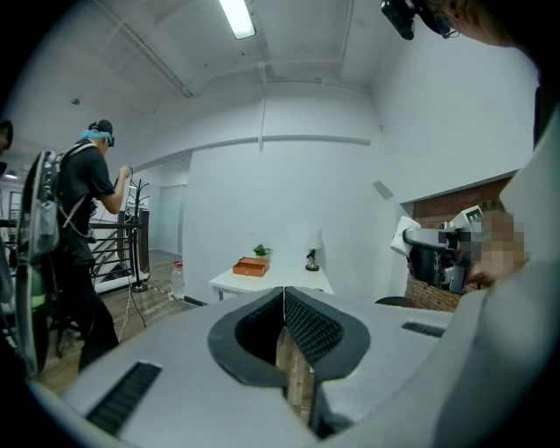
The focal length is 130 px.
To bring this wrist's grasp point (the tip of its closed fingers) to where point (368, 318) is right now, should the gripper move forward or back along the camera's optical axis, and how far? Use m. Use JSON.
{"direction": "back", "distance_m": 0.060}

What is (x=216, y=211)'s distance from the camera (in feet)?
4.78

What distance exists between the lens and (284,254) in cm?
133.4

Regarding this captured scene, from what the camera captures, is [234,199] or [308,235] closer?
[308,235]

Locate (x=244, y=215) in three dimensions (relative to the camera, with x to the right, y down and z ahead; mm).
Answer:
(-396, -80, 1405)

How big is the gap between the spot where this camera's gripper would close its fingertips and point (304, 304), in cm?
3.2

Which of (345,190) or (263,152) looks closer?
(345,190)

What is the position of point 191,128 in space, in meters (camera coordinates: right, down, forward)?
(-1.359, -1.440, 1.514)

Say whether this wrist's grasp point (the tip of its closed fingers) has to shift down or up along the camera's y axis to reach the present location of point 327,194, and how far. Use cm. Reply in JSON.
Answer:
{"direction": "up", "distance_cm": 34.4}

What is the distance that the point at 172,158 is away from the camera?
168.3cm

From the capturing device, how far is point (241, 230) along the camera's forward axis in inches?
55.36

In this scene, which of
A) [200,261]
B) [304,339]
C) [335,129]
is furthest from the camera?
[200,261]

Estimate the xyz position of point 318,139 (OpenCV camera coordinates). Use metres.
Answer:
(0.419, -0.944, 1.318)

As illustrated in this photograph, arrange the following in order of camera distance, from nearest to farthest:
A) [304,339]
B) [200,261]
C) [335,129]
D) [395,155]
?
[304,339]
[395,155]
[335,129]
[200,261]

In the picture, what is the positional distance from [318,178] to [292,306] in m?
1.39

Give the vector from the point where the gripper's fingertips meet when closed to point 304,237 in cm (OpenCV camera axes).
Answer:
(23.4, 9.4, 120.1)

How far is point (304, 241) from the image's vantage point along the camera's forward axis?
131.2 cm

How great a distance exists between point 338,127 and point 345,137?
0.15 metres

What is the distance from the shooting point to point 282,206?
135.1 cm

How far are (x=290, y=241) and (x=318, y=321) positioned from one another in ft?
4.18

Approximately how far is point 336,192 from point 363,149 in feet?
2.12

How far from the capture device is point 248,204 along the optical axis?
1403mm

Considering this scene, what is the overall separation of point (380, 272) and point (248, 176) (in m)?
1.80

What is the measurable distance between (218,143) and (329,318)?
1923 mm

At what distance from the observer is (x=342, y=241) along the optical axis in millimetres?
1262

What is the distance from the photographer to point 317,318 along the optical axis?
66 mm
